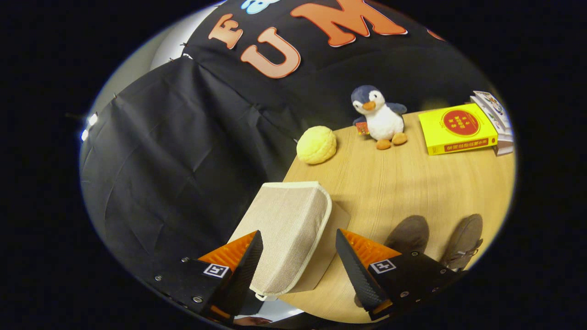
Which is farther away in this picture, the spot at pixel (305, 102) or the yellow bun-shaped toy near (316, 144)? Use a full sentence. Seen from the camera, of the spot at pixel (305, 102) and the yellow bun-shaped toy near (316, 144) the further one is the spot at pixel (305, 102).
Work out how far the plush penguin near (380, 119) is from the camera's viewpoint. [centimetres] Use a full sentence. The plush penguin near (380, 119) sits 38.6 cm from the camera.
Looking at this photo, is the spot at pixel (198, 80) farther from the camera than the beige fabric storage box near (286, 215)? Yep.
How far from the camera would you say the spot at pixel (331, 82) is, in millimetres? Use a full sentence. From the lens, the spot at pixel (331, 82) is about 552 mm away.
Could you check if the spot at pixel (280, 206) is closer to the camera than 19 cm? Nope.
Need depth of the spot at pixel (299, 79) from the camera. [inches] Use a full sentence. Measured from the camera, the spot at pixel (299, 79) is 23.5 in away.
